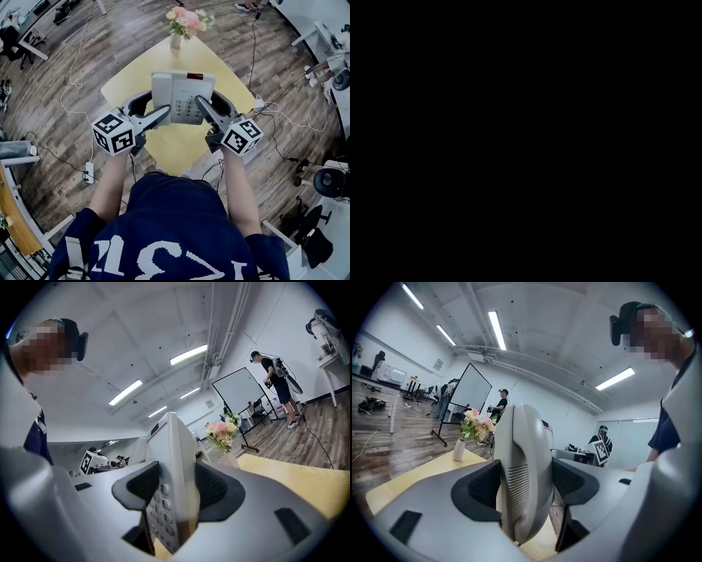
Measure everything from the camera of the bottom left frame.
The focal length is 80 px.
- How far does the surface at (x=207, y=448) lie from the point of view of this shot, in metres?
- I'd say 3.614 metres.
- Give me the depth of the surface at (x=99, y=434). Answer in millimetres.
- Around 2634 millimetres.
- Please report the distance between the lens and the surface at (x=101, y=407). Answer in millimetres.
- Maybe 3036 millimetres.
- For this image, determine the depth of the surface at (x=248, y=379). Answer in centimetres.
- The depth is 160.0 centimetres.
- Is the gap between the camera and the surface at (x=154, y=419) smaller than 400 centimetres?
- No.
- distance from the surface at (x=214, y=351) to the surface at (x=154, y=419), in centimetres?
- I'd say 557.7 centimetres.
